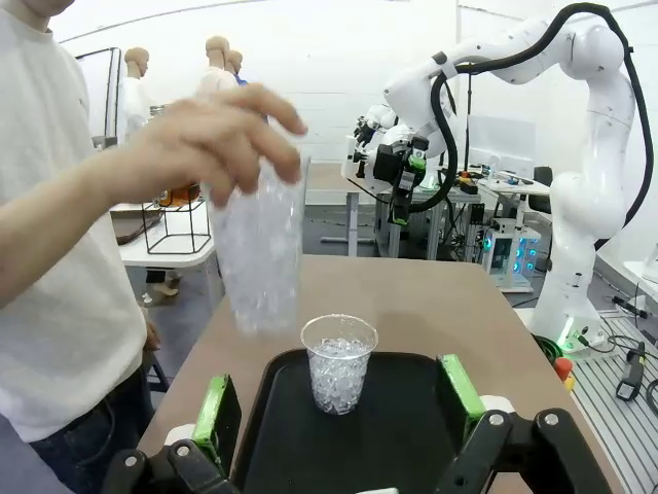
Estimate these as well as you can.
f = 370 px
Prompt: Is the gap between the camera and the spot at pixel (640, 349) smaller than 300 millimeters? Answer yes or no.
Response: no

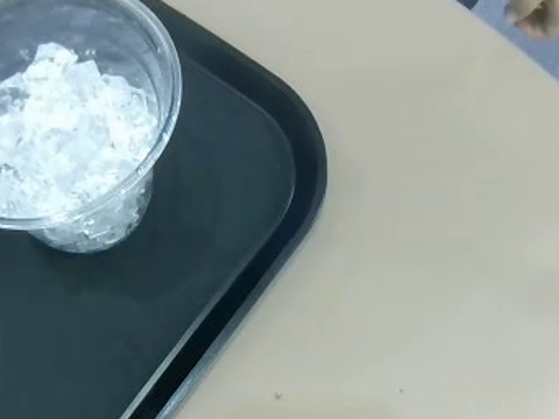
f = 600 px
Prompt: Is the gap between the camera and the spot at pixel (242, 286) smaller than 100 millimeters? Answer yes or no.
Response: no

